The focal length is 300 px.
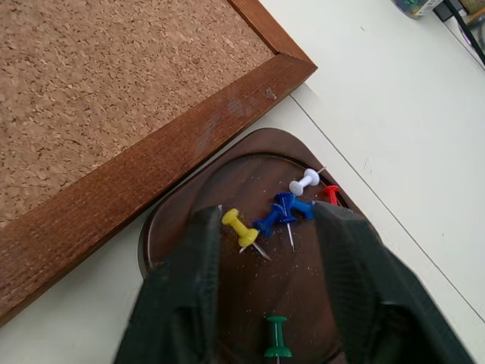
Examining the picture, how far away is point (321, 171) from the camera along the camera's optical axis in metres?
0.145

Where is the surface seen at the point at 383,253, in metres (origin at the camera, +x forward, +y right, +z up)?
(0.067, 0.033, -0.016)

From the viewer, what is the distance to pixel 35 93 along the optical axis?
0.093 meters

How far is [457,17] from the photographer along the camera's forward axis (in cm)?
31.0

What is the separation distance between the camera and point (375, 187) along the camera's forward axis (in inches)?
6.92

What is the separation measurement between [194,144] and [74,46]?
5.5 cm

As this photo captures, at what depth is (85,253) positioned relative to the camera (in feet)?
0.277

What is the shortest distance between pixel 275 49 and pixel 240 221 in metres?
0.093

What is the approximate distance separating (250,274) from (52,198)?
0.235 ft

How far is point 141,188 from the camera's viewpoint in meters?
0.097

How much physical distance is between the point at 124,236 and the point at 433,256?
177 mm

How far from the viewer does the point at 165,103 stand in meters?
0.114

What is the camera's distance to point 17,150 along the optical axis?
86 mm

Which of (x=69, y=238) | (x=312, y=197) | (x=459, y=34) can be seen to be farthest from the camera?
(x=459, y=34)

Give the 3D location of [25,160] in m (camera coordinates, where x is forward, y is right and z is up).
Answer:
(0.086, -0.062, 0.007)

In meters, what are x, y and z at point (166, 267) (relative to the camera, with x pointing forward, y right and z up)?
(0.070, -0.017, -0.020)

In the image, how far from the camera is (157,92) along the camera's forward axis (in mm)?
115

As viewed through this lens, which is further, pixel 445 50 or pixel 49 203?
pixel 445 50

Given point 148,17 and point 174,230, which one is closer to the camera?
point 174,230

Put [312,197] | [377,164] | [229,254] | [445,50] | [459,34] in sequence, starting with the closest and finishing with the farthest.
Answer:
[229,254]
[312,197]
[377,164]
[445,50]
[459,34]

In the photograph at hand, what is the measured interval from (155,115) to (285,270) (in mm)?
79

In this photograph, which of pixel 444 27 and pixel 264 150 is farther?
pixel 444 27

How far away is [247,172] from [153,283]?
68 millimetres
